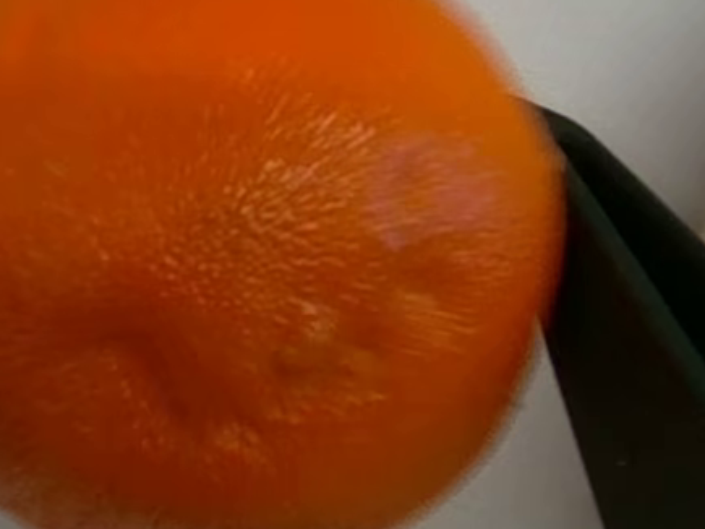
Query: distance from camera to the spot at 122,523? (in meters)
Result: 0.089 meters or so.
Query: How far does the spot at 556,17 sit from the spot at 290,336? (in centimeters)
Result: That's roughly 11.6 centimeters.
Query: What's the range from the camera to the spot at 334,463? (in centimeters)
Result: The depth is 8.9 centimeters.
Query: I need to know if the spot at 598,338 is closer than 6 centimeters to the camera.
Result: no
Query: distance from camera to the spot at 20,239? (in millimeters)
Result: 81 millimeters from the camera.
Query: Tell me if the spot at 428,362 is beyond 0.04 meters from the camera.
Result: yes
